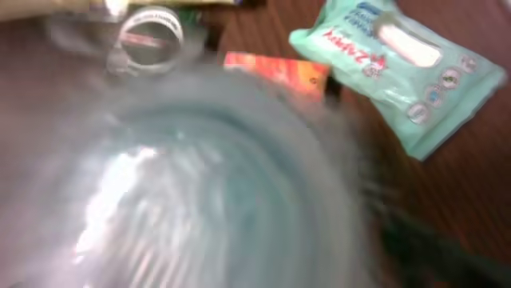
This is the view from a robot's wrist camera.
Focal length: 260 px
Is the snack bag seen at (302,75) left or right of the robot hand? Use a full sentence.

Relative to my fingers, the snack bag seen at (302,75) is on my right.

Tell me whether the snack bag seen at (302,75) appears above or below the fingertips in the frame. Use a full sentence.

In the frame, the snack bag seen at (302,75) is above the fingertips.

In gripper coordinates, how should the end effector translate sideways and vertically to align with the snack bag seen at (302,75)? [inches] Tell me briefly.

You'd move 1.3 in to the right and 1.6 in up.

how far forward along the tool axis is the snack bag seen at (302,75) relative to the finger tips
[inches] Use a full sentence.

Moving straight along its axis, the tool tip reaches the level of the snack bag seen at (302,75) after 4.1 in.

